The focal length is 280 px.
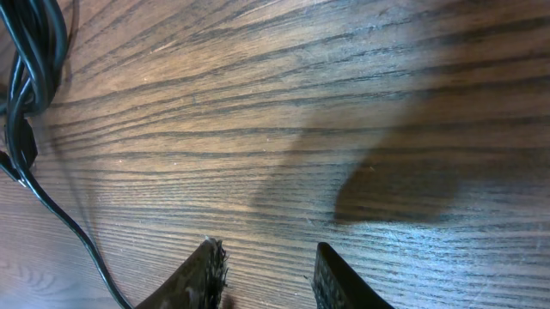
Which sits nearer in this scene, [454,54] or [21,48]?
[454,54]

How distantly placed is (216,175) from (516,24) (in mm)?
106

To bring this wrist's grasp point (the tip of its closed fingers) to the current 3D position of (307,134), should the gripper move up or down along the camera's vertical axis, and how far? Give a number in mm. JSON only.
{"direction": "up", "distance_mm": 41}

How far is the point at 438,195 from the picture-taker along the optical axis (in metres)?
0.083

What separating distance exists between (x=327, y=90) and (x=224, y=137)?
46 mm

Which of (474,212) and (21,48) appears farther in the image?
(21,48)

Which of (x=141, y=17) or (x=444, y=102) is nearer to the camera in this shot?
(x=444, y=102)

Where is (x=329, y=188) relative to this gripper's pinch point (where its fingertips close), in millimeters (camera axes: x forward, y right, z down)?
(4, 20, -22)

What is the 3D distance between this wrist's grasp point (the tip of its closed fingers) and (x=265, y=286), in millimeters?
55

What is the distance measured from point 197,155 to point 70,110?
0.086 meters

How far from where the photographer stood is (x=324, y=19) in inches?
3.03

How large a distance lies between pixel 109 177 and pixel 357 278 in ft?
0.492

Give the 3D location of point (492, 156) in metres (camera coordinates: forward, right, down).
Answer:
(0.073, 0.058, 0.001)

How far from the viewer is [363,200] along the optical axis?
9.5 cm

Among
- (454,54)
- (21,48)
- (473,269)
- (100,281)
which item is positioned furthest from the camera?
(100,281)

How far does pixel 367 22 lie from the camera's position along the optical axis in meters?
0.073

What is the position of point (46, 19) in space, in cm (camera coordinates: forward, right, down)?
(12.3, -10.1, -6.0)

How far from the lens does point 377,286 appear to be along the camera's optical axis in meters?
0.108

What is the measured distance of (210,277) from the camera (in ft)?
0.246

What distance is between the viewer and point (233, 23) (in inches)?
3.50

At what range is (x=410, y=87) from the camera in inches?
2.94

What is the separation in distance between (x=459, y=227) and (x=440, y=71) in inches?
1.90

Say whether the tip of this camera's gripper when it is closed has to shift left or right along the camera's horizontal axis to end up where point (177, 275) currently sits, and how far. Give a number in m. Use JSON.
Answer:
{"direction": "left", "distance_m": 0.023}

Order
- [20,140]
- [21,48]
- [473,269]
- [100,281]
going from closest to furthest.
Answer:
1. [473,269]
2. [21,48]
3. [20,140]
4. [100,281]

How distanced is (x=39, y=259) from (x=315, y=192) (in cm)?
34.2

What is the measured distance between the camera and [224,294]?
0.525ft

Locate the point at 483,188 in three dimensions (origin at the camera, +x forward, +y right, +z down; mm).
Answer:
(77, 59, 10)
